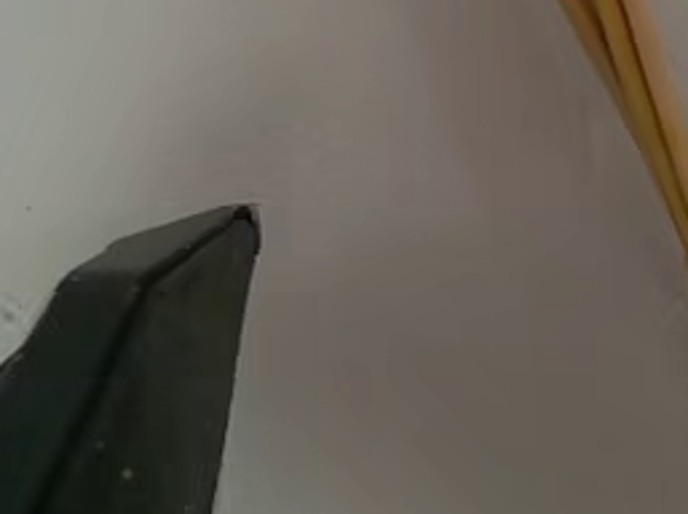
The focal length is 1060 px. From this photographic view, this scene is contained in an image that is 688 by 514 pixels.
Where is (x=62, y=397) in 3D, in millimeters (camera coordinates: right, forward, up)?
(-17, 70, -9)

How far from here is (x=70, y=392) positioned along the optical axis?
0.230 feet

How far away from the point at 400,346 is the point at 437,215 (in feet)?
0.05

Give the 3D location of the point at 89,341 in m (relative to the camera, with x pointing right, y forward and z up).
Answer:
(-0.017, 0.074, -0.006)

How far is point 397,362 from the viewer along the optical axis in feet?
0.38

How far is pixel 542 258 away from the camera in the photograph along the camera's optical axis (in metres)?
0.12

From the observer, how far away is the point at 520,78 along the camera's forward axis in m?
0.12

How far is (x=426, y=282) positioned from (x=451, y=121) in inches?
0.72

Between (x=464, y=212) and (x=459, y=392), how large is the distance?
20 mm

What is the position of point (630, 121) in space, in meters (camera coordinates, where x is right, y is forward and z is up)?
(0.032, 0.113, 0.015)

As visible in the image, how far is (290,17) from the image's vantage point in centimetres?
12.3

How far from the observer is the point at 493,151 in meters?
0.12

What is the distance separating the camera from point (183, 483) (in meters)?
0.08

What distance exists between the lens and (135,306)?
0.08 metres

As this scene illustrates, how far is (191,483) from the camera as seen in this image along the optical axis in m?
0.09
